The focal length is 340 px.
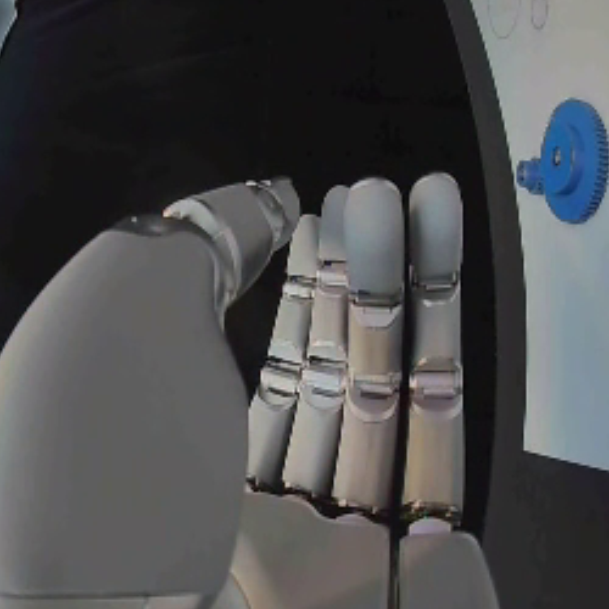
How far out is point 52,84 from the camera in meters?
0.920

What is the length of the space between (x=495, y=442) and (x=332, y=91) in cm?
70.8

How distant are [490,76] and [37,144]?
1317 millimetres

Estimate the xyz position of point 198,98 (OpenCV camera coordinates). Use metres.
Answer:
(-0.272, -0.459, 0.813)

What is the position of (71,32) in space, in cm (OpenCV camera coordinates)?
(-89.8, -92.5, 95.1)

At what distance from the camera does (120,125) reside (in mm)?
835

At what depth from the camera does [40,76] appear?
943 millimetres

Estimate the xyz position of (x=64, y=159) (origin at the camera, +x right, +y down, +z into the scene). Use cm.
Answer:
(-76.5, -39.3, 84.7)

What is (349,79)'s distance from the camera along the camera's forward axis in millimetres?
771

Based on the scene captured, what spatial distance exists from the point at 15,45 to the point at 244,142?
1488mm

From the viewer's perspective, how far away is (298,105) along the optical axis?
0.775 m

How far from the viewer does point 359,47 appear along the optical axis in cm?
78.1

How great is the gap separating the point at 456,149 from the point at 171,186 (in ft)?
2.273

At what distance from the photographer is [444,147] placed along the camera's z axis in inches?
28.11

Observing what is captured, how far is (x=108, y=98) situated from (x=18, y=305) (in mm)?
632

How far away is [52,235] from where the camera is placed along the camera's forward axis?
809 mm

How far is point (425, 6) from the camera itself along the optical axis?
77.7cm

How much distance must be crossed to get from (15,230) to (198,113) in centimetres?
73.9
